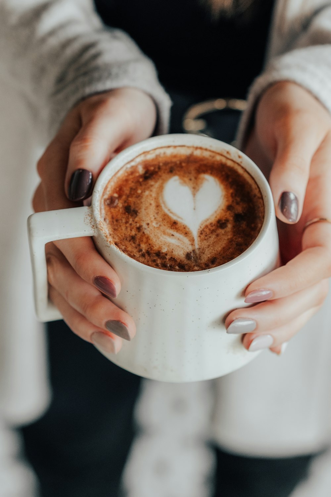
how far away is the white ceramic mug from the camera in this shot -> 30.7cm
